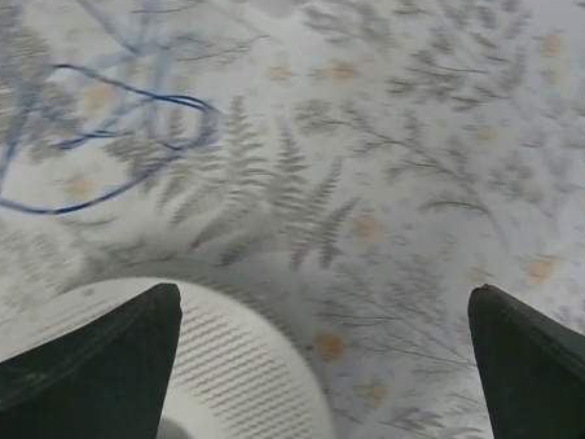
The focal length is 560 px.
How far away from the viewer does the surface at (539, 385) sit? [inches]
It's roughly 3.8 in from the lens.
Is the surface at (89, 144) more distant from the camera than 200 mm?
Yep.
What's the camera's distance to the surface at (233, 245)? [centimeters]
Around 35.5 cm.
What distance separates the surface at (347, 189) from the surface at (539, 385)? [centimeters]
Roughly 25.9 cm.
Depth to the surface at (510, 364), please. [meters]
I'd estimate 0.114 m.
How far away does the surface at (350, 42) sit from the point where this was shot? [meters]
Looks like 0.346 m.
